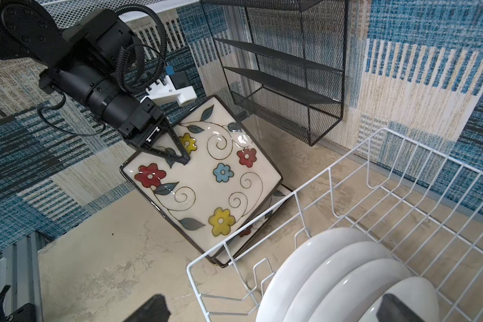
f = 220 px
Relative to the round white plate at (359, 253), is steering to the right a move away from or toward it?
[A] toward
[B] away from
[A]

Which side of the round white plate at (359, 253) would you tap to send it away from the middle of the picture, right or left?
[A] right
[B] left
[B]

